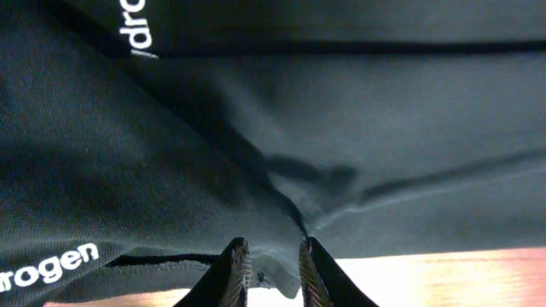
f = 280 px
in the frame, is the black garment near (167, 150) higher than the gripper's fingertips yes
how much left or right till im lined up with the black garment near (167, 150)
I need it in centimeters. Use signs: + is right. -4
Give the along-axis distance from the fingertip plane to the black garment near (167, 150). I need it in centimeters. 3
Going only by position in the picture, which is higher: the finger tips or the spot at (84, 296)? the finger tips
